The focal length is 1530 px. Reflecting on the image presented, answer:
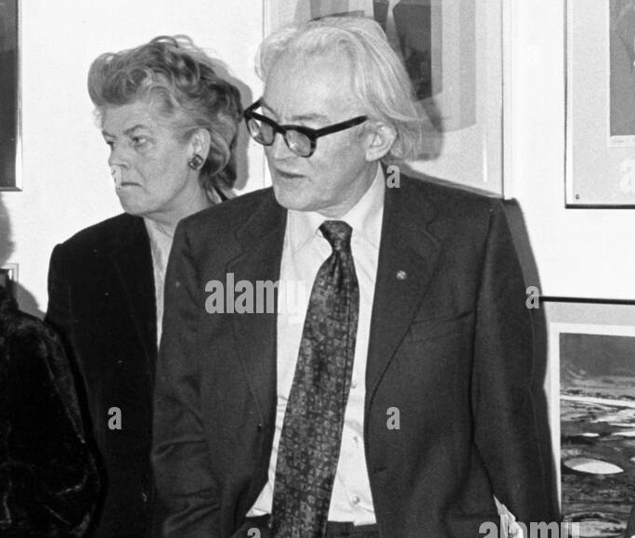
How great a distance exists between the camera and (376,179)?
2.81 m

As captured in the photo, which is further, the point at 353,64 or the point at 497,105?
the point at 497,105

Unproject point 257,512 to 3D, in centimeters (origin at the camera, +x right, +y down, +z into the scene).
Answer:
(-11, 43, 268)

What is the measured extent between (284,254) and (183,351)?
0.27 metres

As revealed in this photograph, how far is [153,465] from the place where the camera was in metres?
2.89

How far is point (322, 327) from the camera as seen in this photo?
8.79 ft

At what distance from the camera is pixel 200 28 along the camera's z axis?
4.51 metres

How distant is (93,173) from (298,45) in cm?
179

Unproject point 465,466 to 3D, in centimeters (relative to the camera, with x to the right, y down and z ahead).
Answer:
(26, 35, 267)

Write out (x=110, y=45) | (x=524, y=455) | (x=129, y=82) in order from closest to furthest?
(x=524, y=455) < (x=129, y=82) < (x=110, y=45)

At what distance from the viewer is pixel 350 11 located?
13.1ft

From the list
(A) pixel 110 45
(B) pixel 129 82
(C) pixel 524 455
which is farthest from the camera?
(A) pixel 110 45

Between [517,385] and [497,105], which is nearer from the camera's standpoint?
[517,385]

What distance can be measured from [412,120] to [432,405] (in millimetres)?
520

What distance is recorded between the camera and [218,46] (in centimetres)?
447

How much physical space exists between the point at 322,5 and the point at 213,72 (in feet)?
2.11

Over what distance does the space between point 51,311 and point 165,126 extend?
1.69 ft

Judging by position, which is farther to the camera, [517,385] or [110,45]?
[110,45]

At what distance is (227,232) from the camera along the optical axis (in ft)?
9.41

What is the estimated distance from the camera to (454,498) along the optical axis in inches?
104

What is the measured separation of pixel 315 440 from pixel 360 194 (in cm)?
47

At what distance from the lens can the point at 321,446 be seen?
2.61 m

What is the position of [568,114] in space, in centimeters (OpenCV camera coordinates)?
(57, -35, 353)
